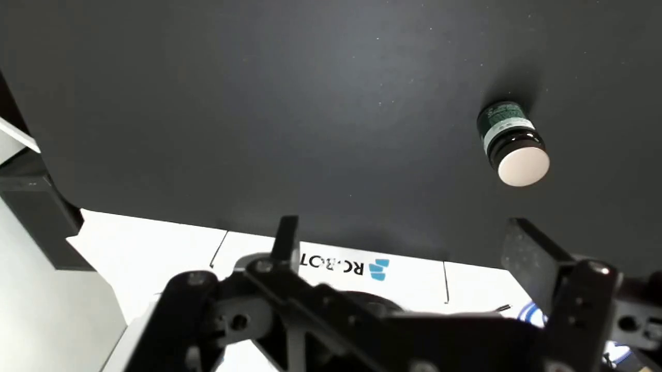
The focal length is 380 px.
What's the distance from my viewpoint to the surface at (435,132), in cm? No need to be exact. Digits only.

55

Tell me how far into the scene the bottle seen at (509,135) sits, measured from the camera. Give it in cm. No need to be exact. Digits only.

44

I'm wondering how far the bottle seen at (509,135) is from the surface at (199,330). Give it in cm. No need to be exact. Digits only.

43

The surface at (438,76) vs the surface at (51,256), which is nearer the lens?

surface at (438,76)

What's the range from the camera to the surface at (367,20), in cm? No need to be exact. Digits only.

47

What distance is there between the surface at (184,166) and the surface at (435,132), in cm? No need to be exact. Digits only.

42

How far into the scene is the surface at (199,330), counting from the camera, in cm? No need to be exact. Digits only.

9

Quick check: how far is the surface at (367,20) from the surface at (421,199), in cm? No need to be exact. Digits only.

30

